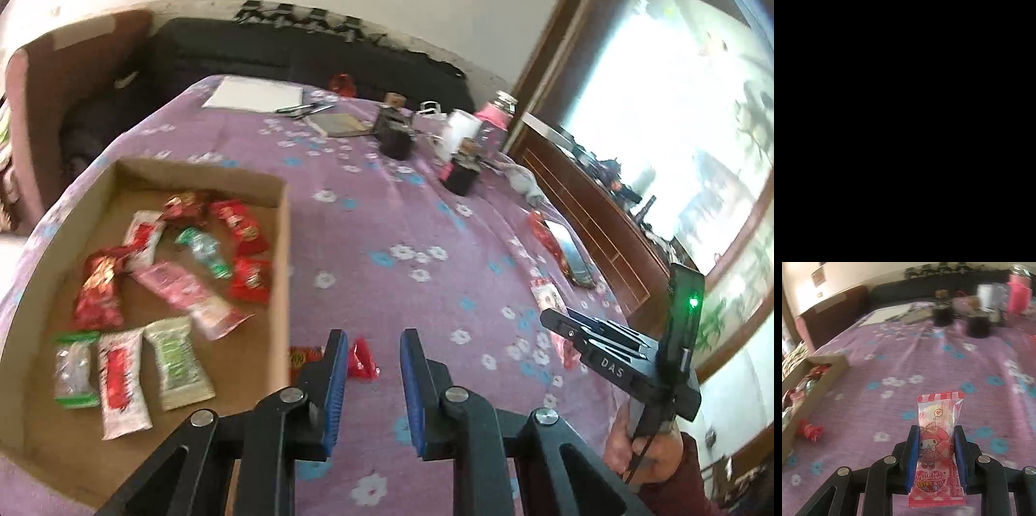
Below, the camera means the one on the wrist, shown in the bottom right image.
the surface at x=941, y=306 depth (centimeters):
39
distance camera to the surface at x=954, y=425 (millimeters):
111
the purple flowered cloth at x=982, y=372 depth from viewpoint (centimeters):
24
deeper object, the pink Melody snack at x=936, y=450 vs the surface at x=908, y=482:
pink Melody snack at x=936, y=450
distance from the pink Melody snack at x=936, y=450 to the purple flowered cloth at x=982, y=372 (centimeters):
18
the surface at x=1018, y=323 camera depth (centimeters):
33
